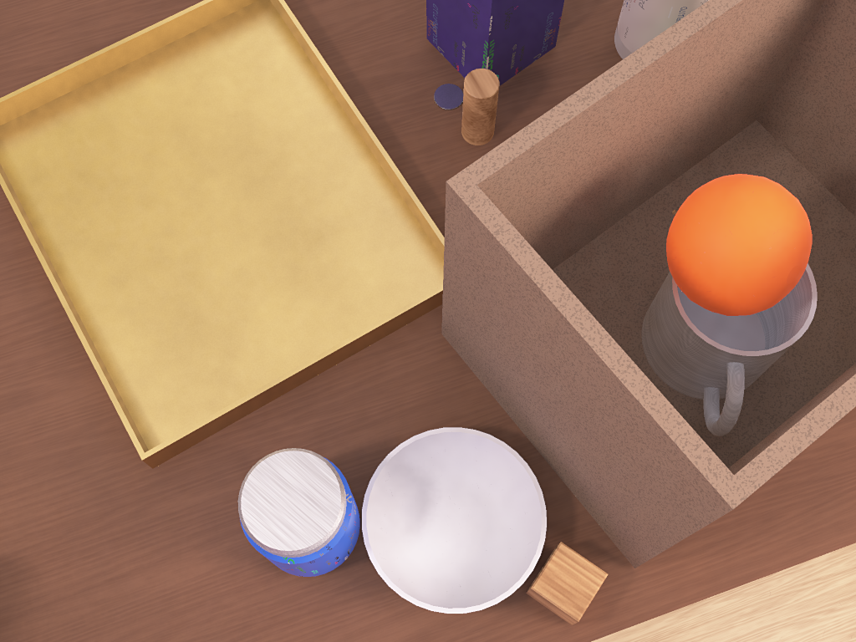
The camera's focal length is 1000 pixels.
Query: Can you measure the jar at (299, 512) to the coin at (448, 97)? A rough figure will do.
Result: 351 millimeters
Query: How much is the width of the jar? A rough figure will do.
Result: 62 millimeters
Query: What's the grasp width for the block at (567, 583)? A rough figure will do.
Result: 34 millimeters
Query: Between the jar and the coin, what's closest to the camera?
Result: the jar
